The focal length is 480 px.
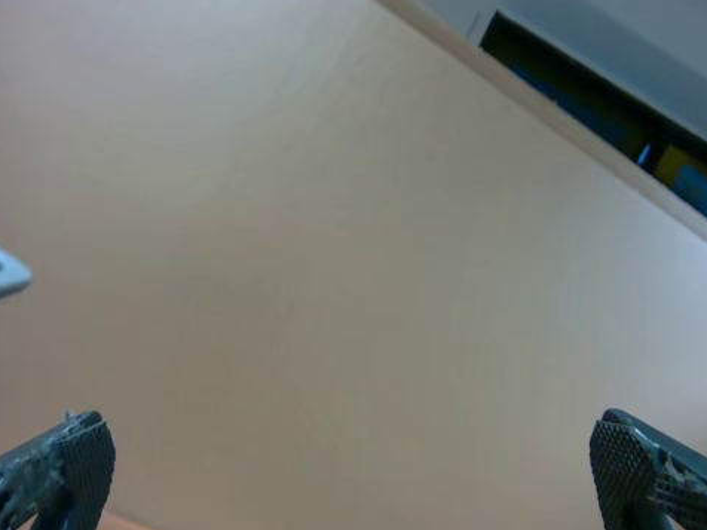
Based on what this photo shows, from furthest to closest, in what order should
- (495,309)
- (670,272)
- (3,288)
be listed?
(670,272) → (495,309) → (3,288)

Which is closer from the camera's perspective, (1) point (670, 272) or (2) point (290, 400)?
(2) point (290, 400)

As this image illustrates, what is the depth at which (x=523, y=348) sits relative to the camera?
28.06 inches

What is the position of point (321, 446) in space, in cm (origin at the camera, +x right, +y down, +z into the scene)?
(-4.3, 24.6, 65.3)

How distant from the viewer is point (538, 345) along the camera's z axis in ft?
2.35

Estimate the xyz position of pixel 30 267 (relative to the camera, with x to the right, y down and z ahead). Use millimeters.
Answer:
(-391, 4, 579)

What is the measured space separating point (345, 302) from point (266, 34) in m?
0.37

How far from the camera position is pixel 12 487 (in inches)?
2.69

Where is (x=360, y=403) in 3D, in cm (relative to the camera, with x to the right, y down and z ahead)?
(0.9, 19.0, 66.3)

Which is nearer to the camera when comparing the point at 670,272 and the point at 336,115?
the point at 336,115

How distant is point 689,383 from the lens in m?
0.78

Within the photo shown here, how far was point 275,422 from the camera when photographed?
64.0cm

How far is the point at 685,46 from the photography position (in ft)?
4.83

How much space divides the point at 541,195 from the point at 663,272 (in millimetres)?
246

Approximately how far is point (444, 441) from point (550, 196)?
0.39 metres

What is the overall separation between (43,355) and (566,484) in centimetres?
75.4

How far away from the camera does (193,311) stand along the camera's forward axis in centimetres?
61.8

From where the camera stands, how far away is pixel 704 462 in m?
0.07

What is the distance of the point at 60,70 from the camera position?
1.917 ft

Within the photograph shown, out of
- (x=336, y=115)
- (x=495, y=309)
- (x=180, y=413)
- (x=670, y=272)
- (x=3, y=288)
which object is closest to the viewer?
(x=3, y=288)

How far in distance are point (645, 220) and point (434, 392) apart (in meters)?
0.43

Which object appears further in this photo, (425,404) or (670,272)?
(670,272)

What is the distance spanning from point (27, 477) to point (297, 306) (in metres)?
0.57
